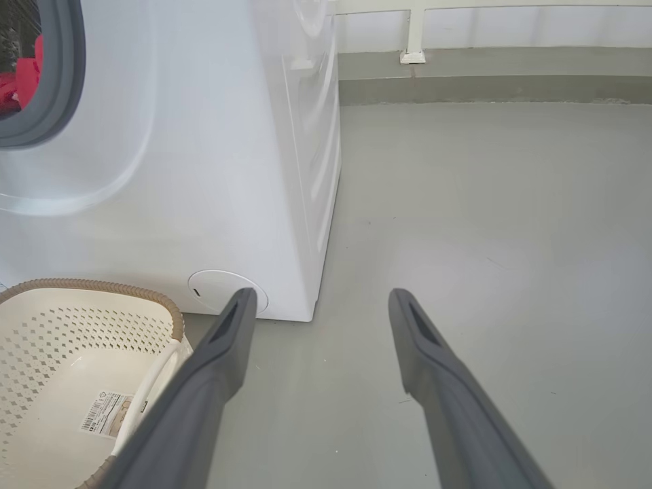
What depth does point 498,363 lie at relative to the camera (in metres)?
0.439

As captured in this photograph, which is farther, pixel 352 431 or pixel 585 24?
pixel 585 24

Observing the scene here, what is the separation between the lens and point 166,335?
423mm

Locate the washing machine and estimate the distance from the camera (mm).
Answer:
(203, 150), 286 mm

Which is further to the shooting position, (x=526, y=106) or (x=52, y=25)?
(x=526, y=106)

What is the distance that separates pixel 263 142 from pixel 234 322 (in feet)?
0.706

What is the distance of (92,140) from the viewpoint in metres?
0.313

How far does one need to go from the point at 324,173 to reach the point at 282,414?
361mm

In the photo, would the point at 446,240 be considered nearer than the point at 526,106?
Yes

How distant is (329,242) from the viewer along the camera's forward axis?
0.627 meters

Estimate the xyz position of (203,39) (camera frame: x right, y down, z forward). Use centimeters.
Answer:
(-8.2, -13.7, 22.7)

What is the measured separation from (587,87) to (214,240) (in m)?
1.053

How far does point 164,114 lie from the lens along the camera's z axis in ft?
0.875

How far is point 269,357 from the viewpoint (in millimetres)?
466

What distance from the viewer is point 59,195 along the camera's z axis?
0.366m

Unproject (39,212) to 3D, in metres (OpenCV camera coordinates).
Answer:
(-0.335, -0.038, 0.371)

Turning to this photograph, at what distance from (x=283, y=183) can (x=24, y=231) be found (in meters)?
0.352

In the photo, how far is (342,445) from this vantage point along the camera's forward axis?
1.241ft
